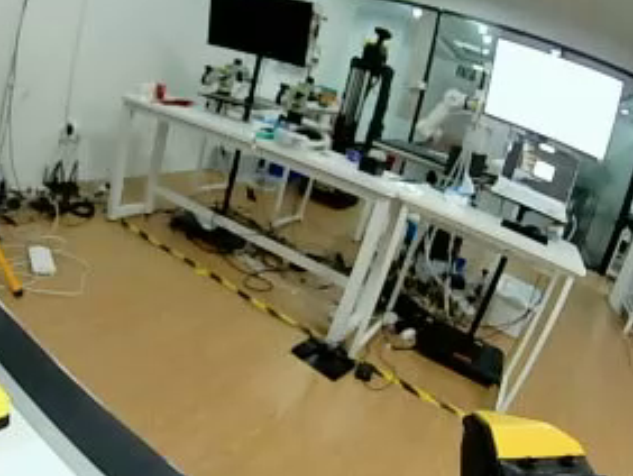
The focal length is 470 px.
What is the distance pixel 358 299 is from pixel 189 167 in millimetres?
2359

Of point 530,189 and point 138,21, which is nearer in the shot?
point 530,189

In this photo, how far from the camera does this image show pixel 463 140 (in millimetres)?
2764

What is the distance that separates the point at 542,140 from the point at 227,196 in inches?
72.43

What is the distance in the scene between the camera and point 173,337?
69.67 inches

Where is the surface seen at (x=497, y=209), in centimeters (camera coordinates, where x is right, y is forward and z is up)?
(81.2, 199.9, 11.3)

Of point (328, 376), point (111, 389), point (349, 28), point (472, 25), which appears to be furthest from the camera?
point (349, 28)

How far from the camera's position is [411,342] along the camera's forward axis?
7.495ft

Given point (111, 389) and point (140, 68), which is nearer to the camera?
point (111, 389)

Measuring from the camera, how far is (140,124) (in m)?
3.107

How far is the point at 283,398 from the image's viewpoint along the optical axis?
5.400ft

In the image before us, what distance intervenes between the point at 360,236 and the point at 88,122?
2117mm

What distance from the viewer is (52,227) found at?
2.241 meters

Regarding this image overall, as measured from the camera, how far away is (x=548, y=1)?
13.722ft

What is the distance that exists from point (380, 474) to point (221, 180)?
297.4 centimetres

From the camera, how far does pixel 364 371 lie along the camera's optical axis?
1935mm

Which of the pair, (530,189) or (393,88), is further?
(393,88)

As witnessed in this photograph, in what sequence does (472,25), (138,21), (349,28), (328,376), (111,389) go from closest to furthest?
(111,389)
(328,376)
(138,21)
(472,25)
(349,28)

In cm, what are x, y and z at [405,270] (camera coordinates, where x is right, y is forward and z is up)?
(44.9, 234.7, -16.2)

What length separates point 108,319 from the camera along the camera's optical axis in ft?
5.668

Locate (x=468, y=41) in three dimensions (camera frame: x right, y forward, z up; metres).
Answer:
(1.934, 5.167, 2.269)

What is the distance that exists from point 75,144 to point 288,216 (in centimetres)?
158.9

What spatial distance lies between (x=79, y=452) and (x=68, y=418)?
0.042 m
